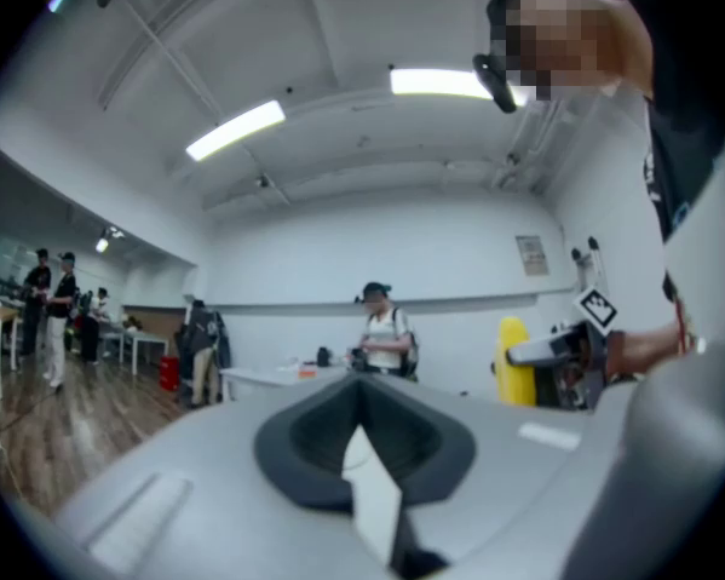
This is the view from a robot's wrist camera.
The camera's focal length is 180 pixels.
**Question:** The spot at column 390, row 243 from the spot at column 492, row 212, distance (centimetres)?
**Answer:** 151 centimetres

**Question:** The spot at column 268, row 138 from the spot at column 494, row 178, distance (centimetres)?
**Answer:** 296 centimetres

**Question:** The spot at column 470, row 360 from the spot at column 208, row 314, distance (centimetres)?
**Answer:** 329 centimetres

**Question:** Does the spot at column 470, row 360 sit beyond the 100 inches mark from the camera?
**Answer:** No

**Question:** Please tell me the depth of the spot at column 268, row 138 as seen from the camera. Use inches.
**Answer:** 67 inches

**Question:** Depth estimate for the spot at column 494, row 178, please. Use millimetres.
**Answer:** 1892 millimetres

